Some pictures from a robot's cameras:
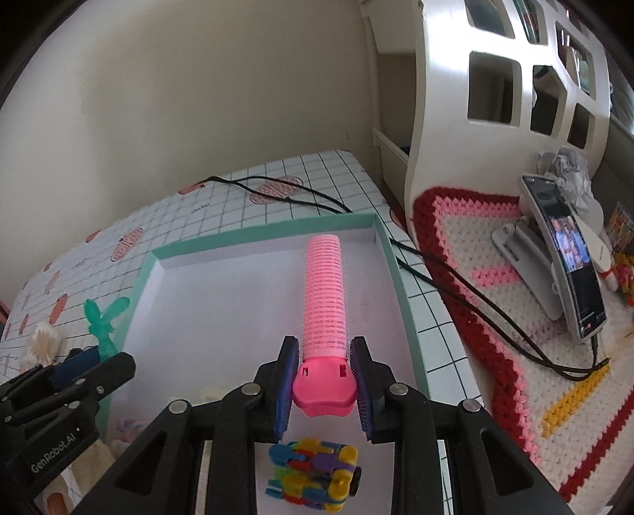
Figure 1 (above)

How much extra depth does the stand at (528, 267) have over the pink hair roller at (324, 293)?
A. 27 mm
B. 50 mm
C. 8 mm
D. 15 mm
B. 50 mm
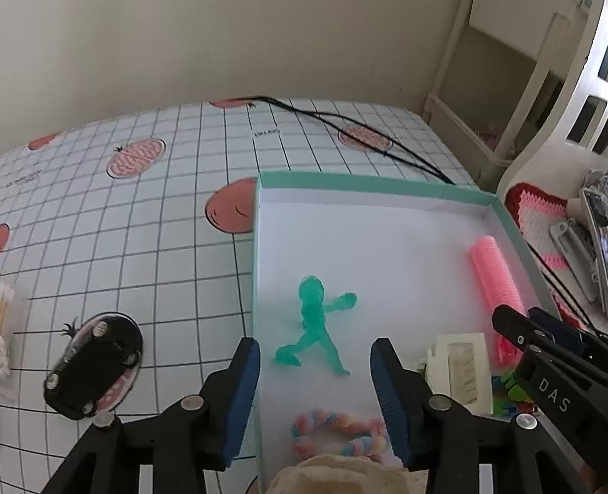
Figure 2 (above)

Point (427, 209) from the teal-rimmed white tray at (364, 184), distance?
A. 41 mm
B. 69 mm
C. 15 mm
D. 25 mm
B. 69 mm
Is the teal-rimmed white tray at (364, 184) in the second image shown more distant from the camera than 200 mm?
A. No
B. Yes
B. Yes
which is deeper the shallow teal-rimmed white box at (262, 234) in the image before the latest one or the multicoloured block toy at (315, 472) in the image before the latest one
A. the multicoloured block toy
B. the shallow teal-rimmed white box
B. the shallow teal-rimmed white box
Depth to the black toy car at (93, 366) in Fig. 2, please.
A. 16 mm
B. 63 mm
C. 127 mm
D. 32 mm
C. 127 mm
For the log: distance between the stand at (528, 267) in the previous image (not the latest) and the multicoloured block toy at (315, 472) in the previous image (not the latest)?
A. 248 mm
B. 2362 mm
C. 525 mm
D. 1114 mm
A. 248 mm
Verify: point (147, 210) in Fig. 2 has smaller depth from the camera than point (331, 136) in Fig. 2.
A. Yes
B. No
A. Yes
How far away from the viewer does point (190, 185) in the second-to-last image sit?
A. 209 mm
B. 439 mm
B. 439 mm
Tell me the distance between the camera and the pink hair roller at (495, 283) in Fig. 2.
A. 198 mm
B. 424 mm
A. 198 mm
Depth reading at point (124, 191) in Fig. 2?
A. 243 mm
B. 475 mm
A. 243 mm
